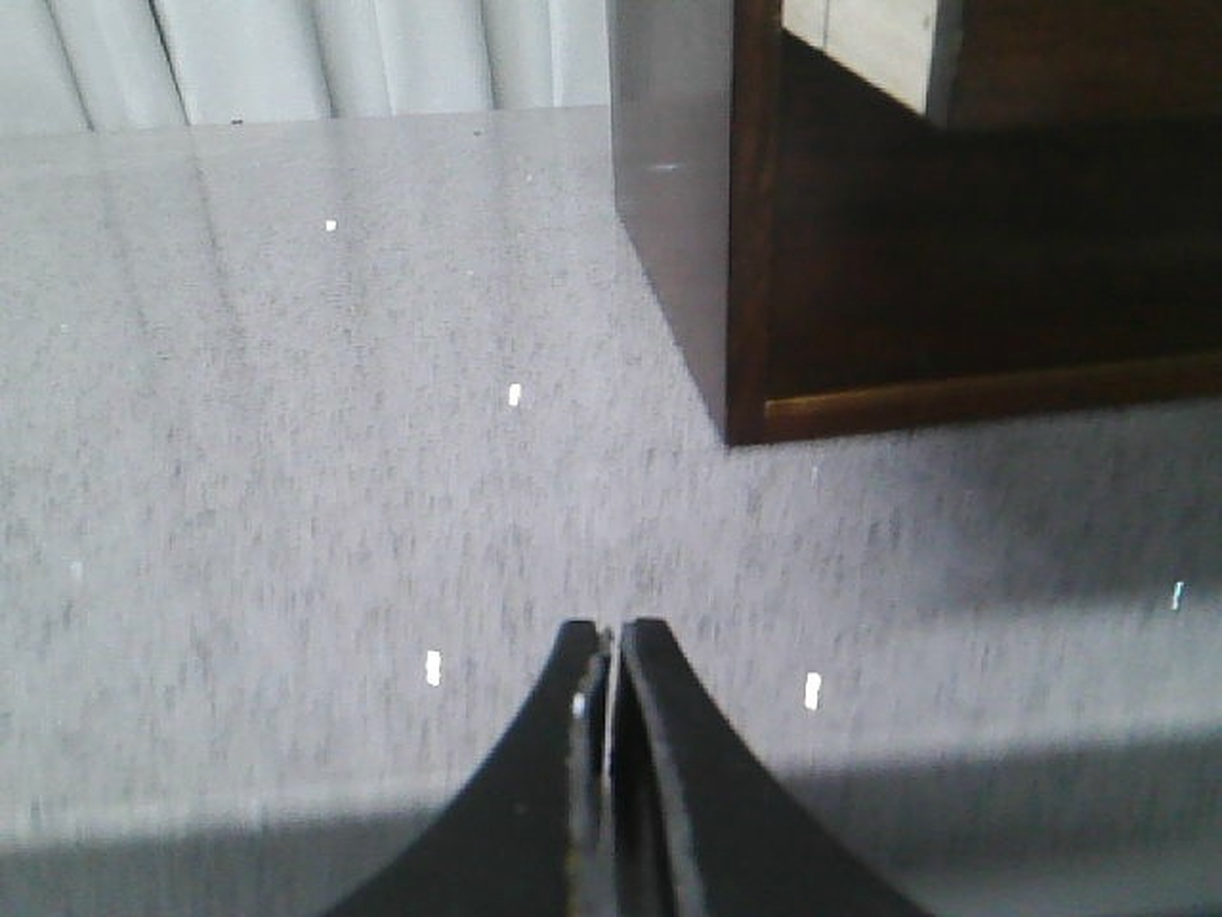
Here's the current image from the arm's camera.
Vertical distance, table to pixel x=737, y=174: 0.083 m
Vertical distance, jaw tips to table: 0.063 m
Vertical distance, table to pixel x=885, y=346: 0.030 m
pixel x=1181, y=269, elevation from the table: 0.046 m
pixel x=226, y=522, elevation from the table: 0.000 m
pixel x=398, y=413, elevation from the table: 0.000 m
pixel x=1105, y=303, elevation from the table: 0.037 m
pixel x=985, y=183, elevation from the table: 0.075 m
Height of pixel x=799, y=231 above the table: 0.066 m
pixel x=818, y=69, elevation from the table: 0.106 m
